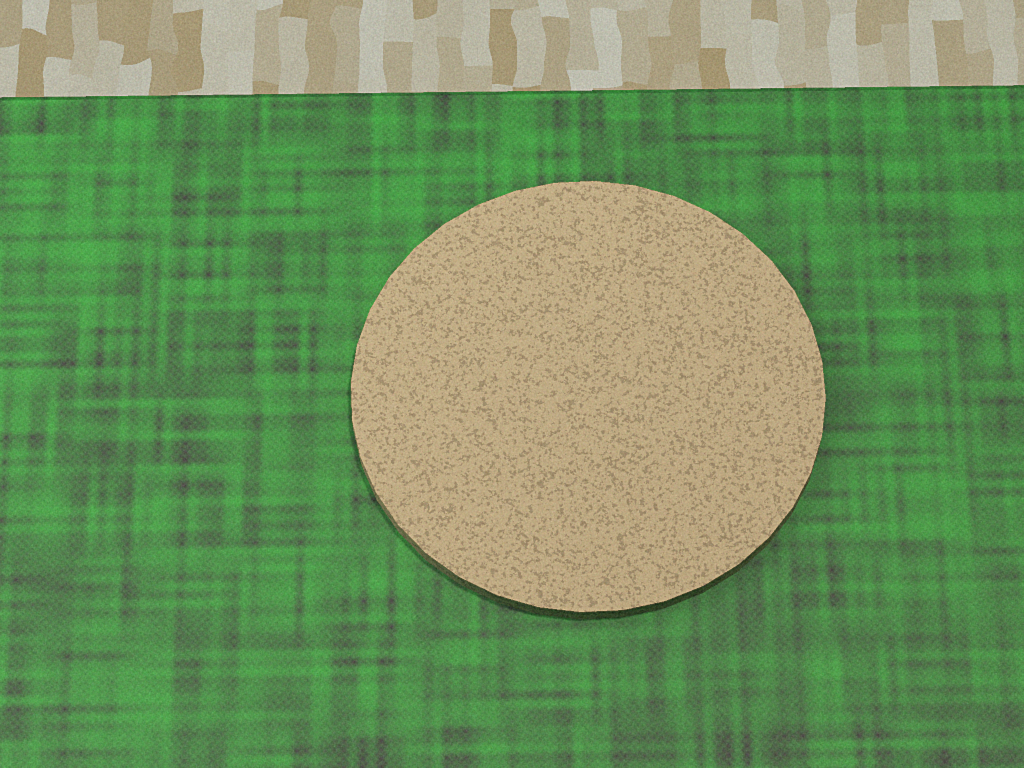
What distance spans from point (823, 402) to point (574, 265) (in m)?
0.06

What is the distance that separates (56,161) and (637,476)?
0.460 ft

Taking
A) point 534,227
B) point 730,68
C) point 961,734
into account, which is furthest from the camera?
point 730,68

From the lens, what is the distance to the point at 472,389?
0.67 meters

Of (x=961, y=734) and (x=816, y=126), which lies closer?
(x=961, y=734)

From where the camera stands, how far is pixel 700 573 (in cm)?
65.4

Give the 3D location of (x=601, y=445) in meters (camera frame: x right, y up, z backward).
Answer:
(0.018, -0.012, -0.666)

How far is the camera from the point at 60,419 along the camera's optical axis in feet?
2.21

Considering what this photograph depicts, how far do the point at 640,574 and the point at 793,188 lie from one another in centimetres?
9.3

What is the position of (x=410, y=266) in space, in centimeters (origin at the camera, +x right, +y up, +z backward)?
(-2.1, 2.4, -68.3)

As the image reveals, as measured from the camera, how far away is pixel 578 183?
69.1 centimetres

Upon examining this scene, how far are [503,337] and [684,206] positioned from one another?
47mm

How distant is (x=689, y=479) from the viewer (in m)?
0.66

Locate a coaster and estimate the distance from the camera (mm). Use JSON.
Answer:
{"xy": [587, 400], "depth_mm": 670}

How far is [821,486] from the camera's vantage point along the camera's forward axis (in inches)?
26.23

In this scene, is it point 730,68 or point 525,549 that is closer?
point 525,549

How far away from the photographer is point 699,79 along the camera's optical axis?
1.55m

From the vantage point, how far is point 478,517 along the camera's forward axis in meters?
0.66
